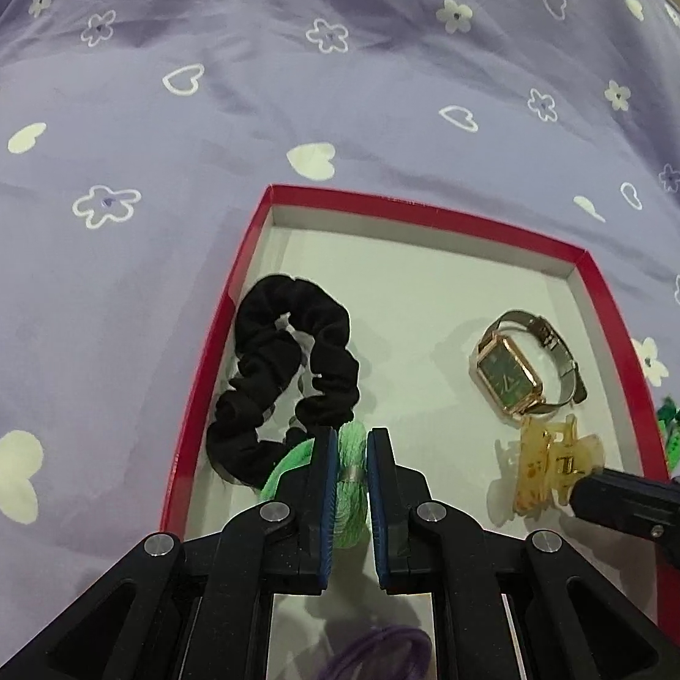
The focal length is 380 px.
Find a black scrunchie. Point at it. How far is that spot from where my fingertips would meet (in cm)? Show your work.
Where the fingertips would meet: at (349, 442), depth ~ 13.1 cm
Black scrunchie: at (270, 356), depth ~ 14.6 cm
Ahead = object depth - fingertip depth = 14.6 - 13.1 = 1.5 cm
Right of the fingertips ~ -3.1 cm
Down from the fingertips ~ -3.0 cm
Total distance = sqrt(ahead**2 + right**2 + down**2) = sqrt(1.5**2 + (-3.1)**2 + (-3.0)**2) = 4.6 cm
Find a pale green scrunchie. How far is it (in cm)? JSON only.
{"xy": [352, 442], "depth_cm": 12.0}
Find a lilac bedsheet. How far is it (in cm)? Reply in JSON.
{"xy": [66, 207], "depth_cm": 17.0}
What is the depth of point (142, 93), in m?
0.226
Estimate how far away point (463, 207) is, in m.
0.250
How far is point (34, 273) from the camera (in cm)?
14.6
